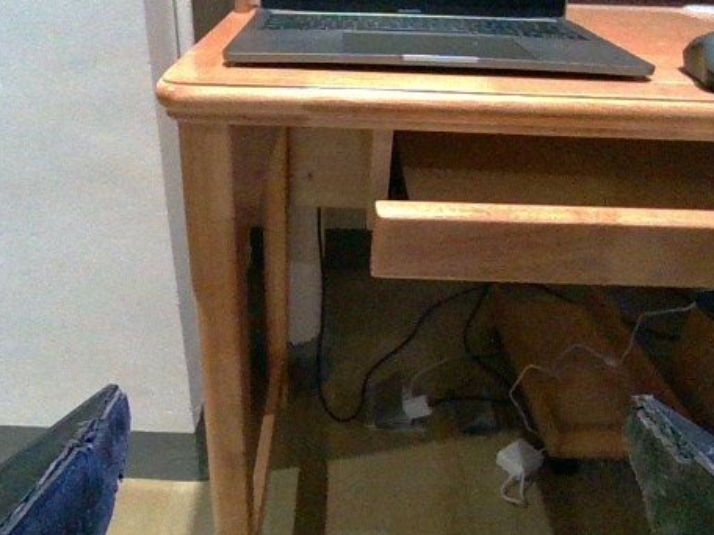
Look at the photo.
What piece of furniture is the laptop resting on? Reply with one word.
Desk
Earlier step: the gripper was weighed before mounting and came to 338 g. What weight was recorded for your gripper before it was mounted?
338 g
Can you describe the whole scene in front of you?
A wooden desk stands beside a pale wall, with an open laptop on top and a drawer pulled out beneath it. Black and white cables trail below the desk, along with a couple of white adapters. Two dark gripper fingers show at the lower left and right edges.
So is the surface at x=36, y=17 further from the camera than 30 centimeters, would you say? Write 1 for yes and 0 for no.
1
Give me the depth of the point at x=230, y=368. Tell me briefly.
52.8 centimeters.
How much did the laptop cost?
I can't tell from the photo.
